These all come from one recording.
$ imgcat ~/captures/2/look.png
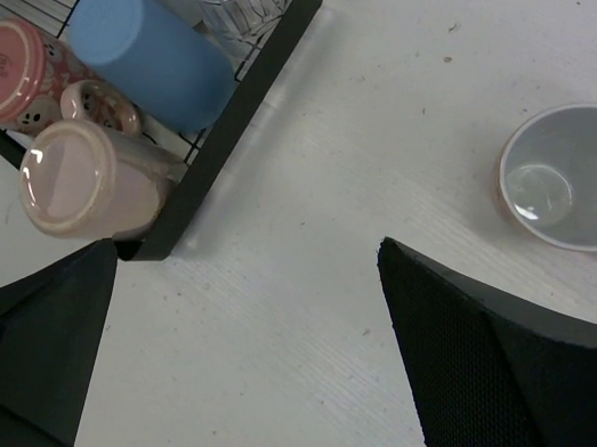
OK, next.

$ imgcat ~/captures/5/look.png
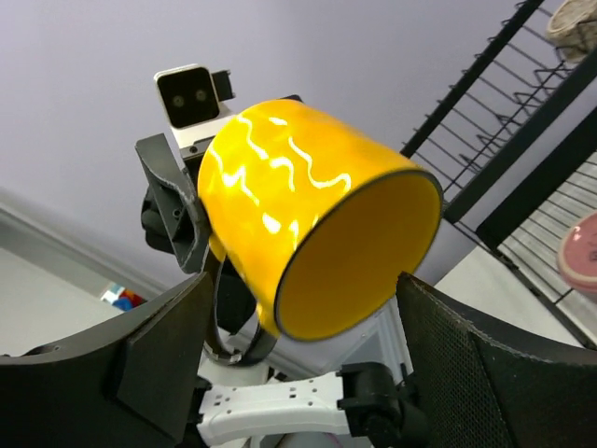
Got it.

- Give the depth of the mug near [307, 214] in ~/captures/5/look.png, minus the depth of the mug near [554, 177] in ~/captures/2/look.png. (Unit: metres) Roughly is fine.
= -0.20
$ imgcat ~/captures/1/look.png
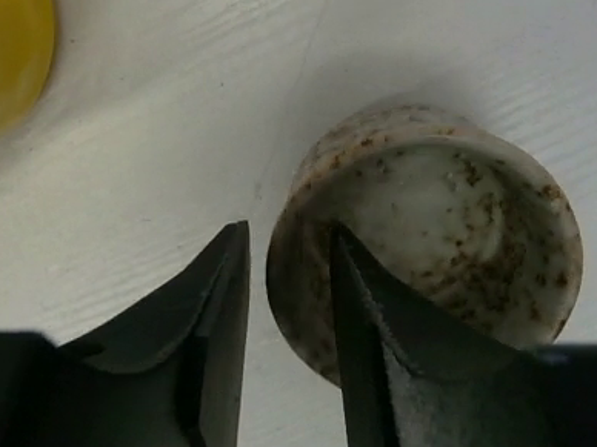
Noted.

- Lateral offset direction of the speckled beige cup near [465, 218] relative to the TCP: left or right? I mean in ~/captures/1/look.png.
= right
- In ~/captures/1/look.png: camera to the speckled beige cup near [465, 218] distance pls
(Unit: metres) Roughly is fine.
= 0.17
